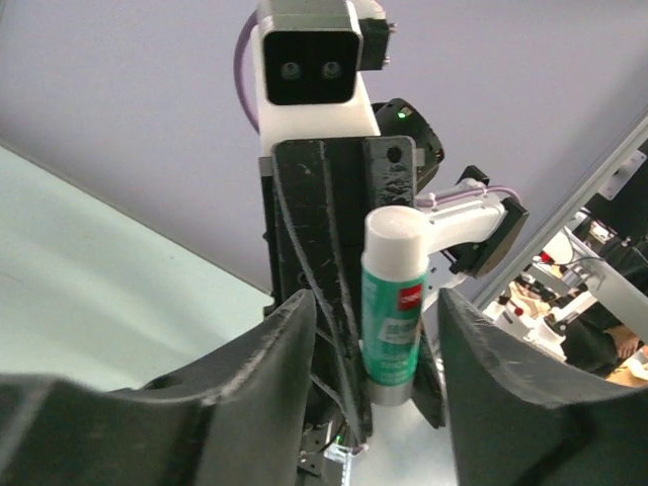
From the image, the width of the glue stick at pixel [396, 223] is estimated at 2 centimetres.
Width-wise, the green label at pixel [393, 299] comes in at 2 centimetres.
